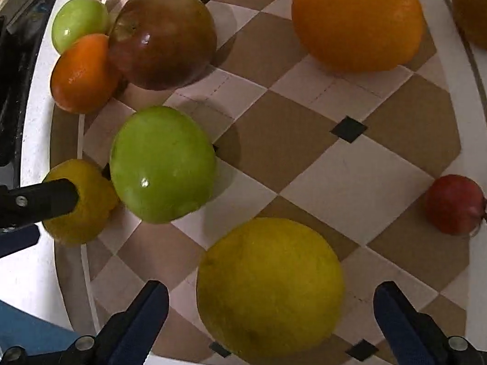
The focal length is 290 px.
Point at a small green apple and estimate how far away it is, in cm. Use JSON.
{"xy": [78, 23], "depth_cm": 15.7}
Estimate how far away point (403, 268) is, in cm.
13.4
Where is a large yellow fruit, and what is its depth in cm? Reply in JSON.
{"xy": [269, 289], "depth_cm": 9.7}
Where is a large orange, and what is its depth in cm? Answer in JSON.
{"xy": [357, 16], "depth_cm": 9.5}
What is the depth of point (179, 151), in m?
0.121
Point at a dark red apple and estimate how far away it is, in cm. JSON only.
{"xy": [163, 37], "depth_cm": 11.8}
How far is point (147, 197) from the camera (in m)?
0.123
